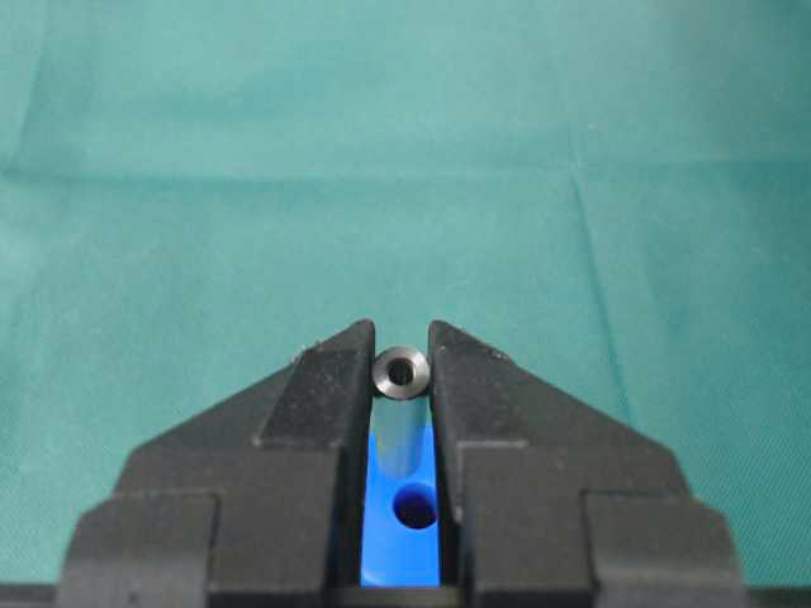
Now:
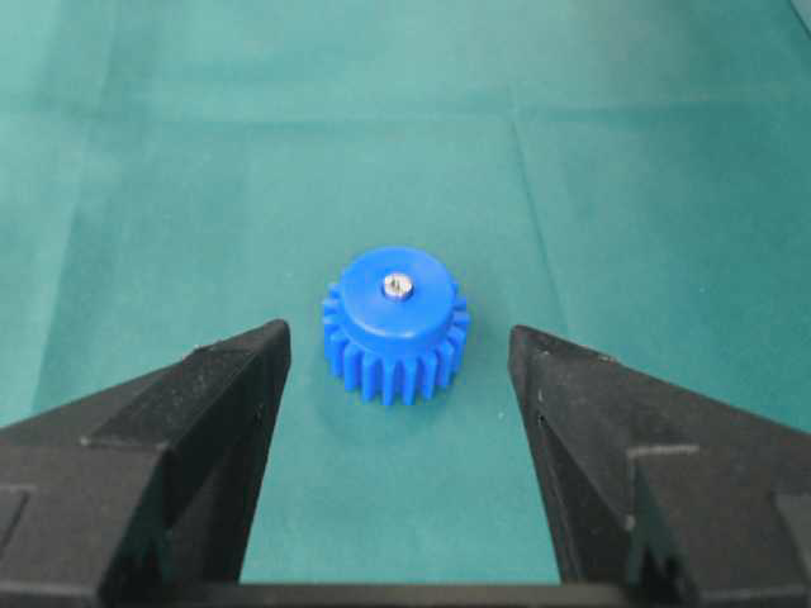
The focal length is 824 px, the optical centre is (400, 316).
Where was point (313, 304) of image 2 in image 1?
hidden
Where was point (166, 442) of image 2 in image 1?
on the gripper
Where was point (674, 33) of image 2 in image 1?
[785, 49]
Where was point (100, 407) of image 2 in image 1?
on the gripper
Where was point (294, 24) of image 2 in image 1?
[284, 35]
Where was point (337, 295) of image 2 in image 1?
hidden
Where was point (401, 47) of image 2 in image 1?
[424, 69]
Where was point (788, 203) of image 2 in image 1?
out of view
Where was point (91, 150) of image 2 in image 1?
[3, 226]
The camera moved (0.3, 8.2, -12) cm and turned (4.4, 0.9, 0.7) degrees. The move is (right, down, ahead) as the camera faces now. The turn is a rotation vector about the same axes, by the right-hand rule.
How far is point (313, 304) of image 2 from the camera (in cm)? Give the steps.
Match in image 1: hidden, so can't triangulate
Depth by eye: about 39.6 cm
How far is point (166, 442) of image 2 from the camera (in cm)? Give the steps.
Match in image 1: it moves with the camera, so can't triangulate
Depth by eye: about 9.8 cm
